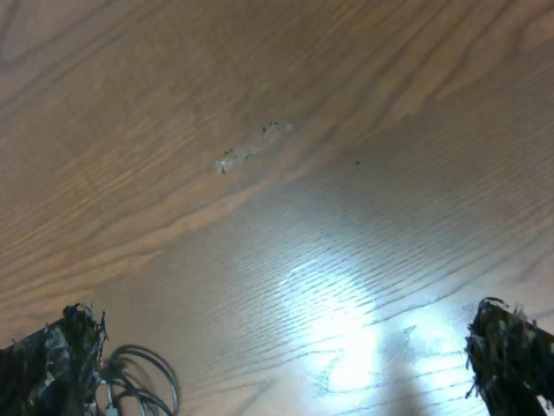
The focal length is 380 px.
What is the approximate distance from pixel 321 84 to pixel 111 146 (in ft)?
0.695

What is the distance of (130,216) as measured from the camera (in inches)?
15.12

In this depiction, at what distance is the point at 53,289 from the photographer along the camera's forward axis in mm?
427

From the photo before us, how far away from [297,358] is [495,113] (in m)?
0.296

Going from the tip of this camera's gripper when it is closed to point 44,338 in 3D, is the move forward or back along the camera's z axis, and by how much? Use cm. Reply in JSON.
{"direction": "back", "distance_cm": 1.7}

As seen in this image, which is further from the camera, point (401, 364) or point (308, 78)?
point (401, 364)

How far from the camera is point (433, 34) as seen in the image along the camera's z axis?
0.963 feet

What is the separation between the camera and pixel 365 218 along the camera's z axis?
342 millimetres

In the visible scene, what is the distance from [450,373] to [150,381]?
0.329 meters

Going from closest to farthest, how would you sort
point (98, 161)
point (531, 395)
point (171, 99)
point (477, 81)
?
point (531, 395), point (477, 81), point (171, 99), point (98, 161)

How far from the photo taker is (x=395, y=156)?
32.3cm

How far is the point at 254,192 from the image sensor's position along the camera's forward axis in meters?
0.354

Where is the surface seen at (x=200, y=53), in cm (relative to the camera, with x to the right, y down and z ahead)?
(-6.8, -13.6, 32.9)

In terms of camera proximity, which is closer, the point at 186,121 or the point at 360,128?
the point at 360,128

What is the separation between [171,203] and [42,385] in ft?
1.002

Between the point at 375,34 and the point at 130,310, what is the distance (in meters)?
0.369

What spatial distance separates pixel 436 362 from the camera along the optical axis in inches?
14.45

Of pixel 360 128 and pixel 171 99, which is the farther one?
pixel 171 99

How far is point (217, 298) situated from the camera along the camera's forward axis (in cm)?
39.1

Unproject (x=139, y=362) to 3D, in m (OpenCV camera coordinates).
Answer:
(-0.160, 0.179, 0.432)

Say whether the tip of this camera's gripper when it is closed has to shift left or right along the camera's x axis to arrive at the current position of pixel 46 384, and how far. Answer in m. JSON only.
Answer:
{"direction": "left", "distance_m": 0.047}

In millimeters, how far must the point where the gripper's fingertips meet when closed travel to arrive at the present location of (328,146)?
256

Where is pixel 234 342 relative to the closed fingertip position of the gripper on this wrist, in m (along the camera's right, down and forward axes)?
(-0.044, 0.110, 0.307)

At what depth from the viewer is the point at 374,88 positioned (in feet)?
1.022

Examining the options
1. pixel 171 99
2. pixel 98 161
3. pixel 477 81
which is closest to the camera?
pixel 477 81

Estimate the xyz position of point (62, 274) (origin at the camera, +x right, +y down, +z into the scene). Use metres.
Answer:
(-0.242, 0.075, 0.419)

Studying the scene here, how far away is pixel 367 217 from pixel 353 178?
0.126ft
